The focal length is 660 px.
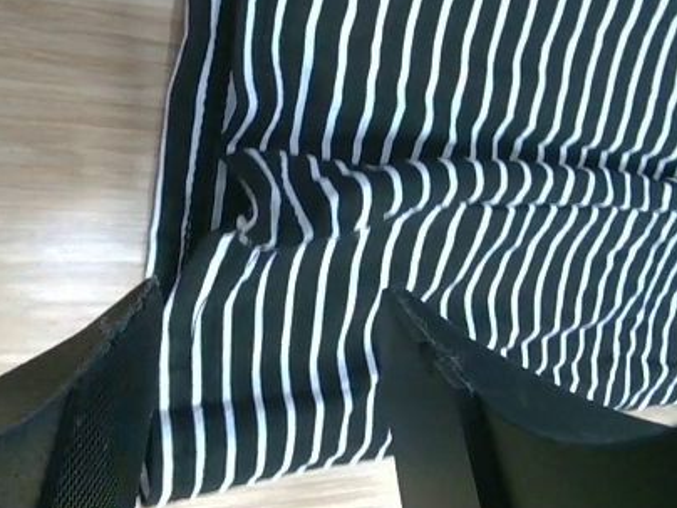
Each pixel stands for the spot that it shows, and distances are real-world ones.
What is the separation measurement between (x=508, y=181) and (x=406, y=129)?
41 mm

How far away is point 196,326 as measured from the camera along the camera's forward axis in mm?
195

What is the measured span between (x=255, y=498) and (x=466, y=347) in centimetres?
17.1

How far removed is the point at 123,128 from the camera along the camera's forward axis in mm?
162

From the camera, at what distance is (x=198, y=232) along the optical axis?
0.601 feet

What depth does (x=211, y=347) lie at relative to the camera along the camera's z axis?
0.197m

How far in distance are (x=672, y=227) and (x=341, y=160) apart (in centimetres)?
14.7

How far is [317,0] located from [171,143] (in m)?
0.053

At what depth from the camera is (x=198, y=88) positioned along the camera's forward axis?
16.5cm

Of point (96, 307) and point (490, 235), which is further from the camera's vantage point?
point (490, 235)

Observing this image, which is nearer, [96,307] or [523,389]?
[523,389]

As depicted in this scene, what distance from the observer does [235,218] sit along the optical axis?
7.21 inches

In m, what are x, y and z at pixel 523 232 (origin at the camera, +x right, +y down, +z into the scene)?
(0.064, -0.008, 0.234)

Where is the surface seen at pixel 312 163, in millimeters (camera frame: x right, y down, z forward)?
(-7, -25, 182)

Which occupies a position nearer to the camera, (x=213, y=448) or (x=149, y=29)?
(x=149, y=29)

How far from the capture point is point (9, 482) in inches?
2.43

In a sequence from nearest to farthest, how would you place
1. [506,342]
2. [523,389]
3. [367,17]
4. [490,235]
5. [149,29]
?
[523,389] → [149,29] → [367,17] → [490,235] → [506,342]

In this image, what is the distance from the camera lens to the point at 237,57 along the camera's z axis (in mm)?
165

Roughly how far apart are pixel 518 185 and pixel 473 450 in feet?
0.484

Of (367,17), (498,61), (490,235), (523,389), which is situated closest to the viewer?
(523,389)

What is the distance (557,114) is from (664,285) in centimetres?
10.6

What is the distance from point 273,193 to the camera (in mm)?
168

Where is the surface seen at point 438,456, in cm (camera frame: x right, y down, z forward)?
(1.4, 2.9, 9.8)
